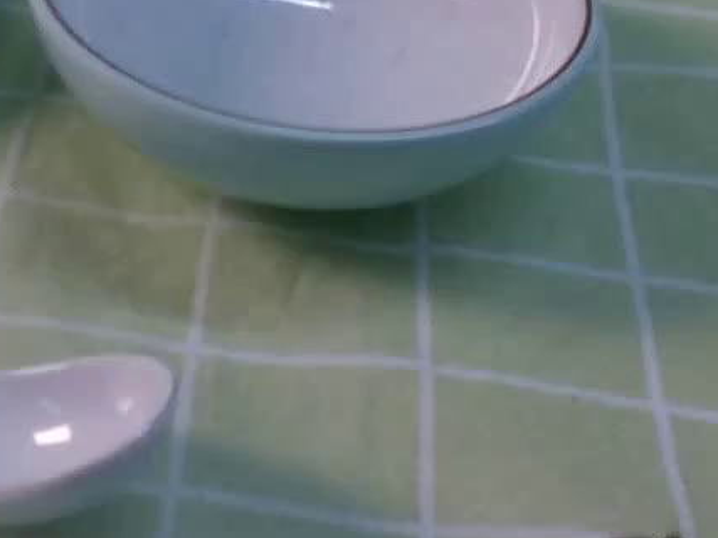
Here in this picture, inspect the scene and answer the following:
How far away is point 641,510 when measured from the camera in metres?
0.30

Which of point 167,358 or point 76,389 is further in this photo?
point 167,358

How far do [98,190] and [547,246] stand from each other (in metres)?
0.10

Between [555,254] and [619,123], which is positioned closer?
[555,254]

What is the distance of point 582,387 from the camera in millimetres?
322

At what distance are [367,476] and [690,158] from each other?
14.1cm

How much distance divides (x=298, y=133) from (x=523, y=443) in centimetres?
7.6

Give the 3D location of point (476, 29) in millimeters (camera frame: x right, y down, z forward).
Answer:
(29, -59, 376)

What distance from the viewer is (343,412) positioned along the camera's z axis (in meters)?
0.31

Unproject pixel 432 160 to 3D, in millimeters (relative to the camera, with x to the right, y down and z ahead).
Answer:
(15, -22, 313)

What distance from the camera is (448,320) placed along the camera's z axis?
13.03 inches

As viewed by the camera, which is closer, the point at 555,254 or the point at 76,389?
the point at 76,389

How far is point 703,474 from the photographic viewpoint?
30.8 centimetres

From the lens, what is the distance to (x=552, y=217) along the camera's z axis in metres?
0.36

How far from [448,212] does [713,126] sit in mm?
85

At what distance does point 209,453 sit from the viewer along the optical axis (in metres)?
0.29

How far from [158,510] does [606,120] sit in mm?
172

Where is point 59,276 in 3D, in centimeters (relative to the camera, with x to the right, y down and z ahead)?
(-6.4, 0.2, 32.4)

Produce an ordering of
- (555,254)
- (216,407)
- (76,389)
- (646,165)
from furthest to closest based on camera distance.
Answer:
(646,165)
(555,254)
(216,407)
(76,389)

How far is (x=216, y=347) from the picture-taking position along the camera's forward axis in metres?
0.32

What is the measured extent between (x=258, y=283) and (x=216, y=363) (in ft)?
0.09

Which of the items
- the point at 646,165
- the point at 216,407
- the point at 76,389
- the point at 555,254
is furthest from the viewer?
the point at 646,165

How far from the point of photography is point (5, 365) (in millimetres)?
302
